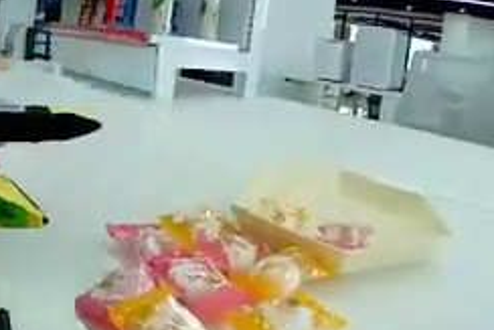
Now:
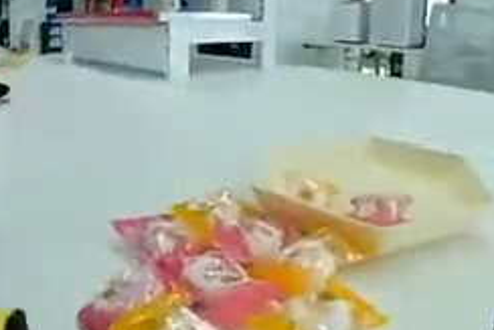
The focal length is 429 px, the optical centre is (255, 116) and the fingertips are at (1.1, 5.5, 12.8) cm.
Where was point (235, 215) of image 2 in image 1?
[217, 230]
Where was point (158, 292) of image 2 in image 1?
[149, 287]
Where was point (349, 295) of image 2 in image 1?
[312, 303]
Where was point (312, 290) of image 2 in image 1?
[280, 297]
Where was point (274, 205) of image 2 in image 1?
[250, 224]
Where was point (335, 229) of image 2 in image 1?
[303, 249]
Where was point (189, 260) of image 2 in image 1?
[175, 262]
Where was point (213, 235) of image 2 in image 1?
[196, 245]
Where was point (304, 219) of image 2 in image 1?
[277, 238]
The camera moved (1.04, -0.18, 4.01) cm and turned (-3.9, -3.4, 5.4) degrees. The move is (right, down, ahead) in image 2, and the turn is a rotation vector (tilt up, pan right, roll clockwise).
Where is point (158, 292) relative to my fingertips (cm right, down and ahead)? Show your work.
In image 1: (149, 287)
Lens distortion: significant, but it mostly cancels in the depth
With the camera's turn undone = (149, 287) rotated by (3.9, 3.4, -5.4) degrees = (192, 260)
Disparity in x = 192 − 158 = 34 px
Pixels from centre = 192 − 255 = -63 px
Depth = (focal length × move right − pixels from centre × move ahead) ÷ disparity = (429 × 1.04 − (-63) × 4.01) ÷ 34 = (446.16 − (-252.63)) ÷ 34 = 698.79 ÷ 34 = 20.6 cm
Right of the camera ≈ -5.0 cm
Down from the camera ≈ 9.2 cm
Offset = (right, down, depth) − fingertips = (-5.0, 9.2, 20.6) − (1.1, 5.5, 12.8) = (-6.1, 3.7, 7.8) cm
Would closing now pinch that exact spot? no
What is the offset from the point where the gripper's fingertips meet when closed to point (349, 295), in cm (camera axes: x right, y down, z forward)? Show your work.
In image 1: (312, 303)
Lens distortion: significant, but it mostly cancels in the depth
With the camera's turn undone = (312, 303) rotated by (3.9, 3.4, -5.4) degrees = (352, 264)
Disparity in y = 264 − 295 = -31 px
Pixels from centre = 264 − 116 = 148 px
Depth = (focal length × move down − pixels from centre × move ahead) ÷ disparity = (429 × (-0.18) − 148 × 4.01) ÷ (-31) = (-77.22 − 593.48) ÷ (-31) = -670.7 ÷ (-31) = 21.6 cm
Right of the camera ≈ 5.1 cm
Down from the camera ≈ 9.8 cm
Offset = (right, down, depth) − fingertips = (5.1, 9.8, 21.6) − (1.1, 5.5, 12.8) = (4.0, 4.3, 8.8) cm
Would closing now pinch that exact spot? no
